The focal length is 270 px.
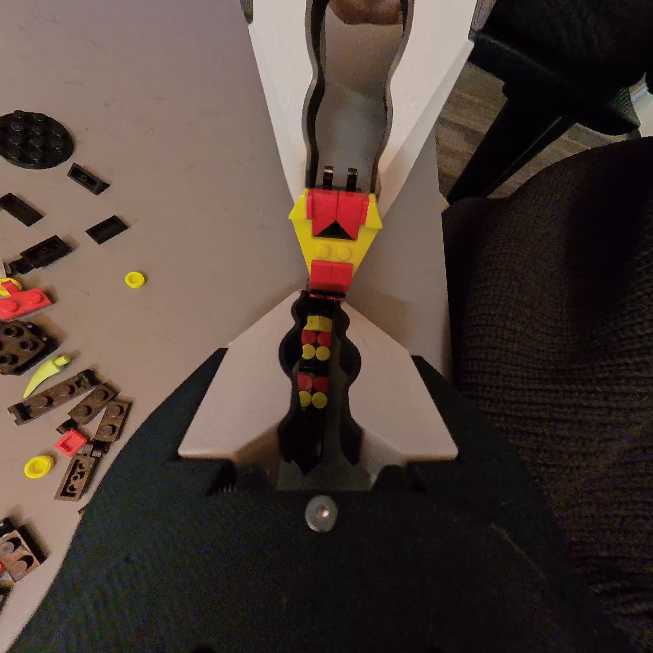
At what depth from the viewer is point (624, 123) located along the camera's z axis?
0.238 meters

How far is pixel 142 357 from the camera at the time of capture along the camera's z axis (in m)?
0.130

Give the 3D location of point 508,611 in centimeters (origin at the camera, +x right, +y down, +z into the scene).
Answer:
(2.6, 4.1, 4.0)

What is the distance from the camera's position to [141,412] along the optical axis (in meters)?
0.124

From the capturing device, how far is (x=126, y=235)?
0.142m

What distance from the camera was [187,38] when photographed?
185 mm

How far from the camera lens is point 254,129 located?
18.3 centimetres

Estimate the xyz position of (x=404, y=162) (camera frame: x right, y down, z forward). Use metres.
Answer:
(0.030, -0.063, 0.105)

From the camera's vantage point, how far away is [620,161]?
0.553 ft

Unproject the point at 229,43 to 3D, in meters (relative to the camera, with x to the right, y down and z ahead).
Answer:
(-0.069, -0.202, 0.195)

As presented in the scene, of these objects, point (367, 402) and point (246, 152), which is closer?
point (367, 402)

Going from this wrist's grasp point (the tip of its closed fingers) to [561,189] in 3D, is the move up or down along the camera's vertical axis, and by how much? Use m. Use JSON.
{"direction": "up", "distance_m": 0.075}

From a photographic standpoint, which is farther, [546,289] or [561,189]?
[561,189]

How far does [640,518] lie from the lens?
0.116 m

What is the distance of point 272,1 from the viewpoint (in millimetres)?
87

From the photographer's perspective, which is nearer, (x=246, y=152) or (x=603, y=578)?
(x=603, y=578)

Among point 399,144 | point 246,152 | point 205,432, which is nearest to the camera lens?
point 205,432

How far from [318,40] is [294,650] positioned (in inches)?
6.37

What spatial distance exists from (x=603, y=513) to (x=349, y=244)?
0.160m

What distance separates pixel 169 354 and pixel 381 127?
0.229 metres

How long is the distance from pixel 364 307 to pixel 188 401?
12.0 centimetres

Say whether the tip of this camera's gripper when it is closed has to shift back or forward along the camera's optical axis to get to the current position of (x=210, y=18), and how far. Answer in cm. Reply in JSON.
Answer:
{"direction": "forward", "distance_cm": 4.3}

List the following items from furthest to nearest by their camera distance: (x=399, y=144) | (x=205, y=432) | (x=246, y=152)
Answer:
(x=246, y=152) → (x=399, y=144) → (x=205, y=432)

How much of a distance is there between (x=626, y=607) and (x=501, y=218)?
7.77 inches

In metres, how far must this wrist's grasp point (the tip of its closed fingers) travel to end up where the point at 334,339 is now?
0.024

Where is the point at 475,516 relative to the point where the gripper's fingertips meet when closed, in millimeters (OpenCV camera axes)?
(27, 49, -103)

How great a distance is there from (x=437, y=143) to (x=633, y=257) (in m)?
1.526
